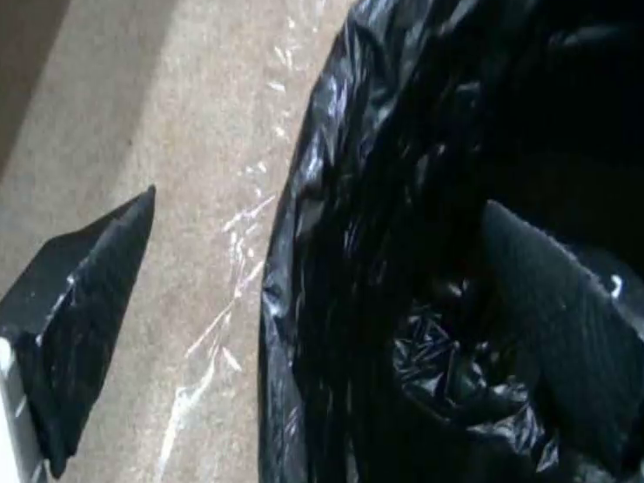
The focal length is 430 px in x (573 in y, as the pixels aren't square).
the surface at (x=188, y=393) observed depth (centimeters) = 37.1
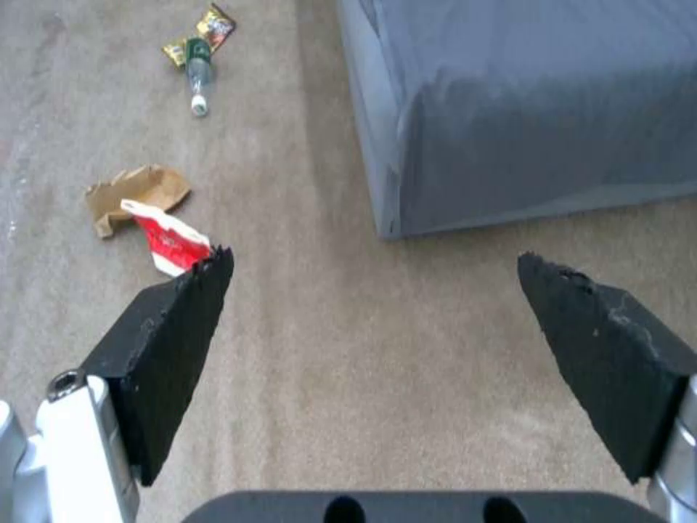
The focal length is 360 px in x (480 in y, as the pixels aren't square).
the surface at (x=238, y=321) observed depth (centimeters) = 62.3
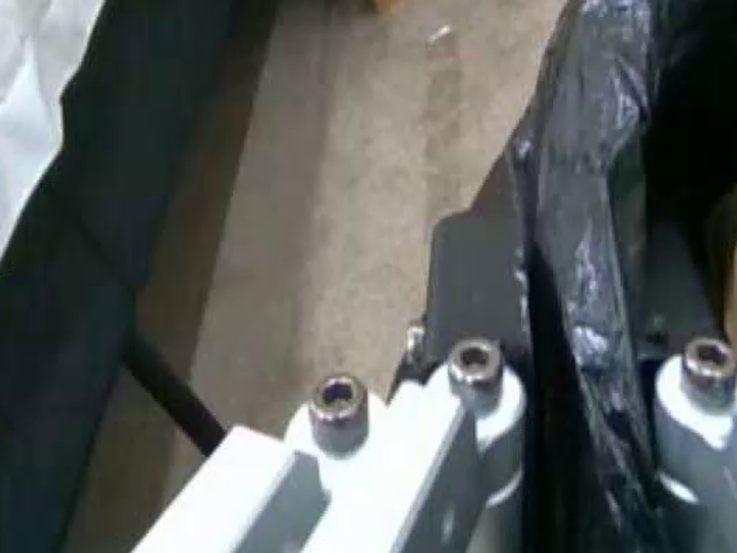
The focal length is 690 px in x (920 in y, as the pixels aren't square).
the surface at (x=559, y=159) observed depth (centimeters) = 10.4
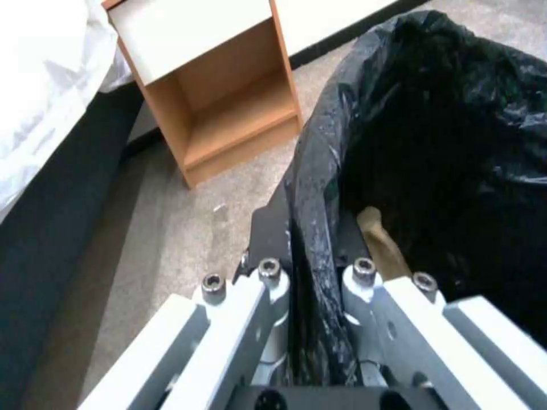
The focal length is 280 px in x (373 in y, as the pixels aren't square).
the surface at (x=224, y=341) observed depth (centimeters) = 6.7
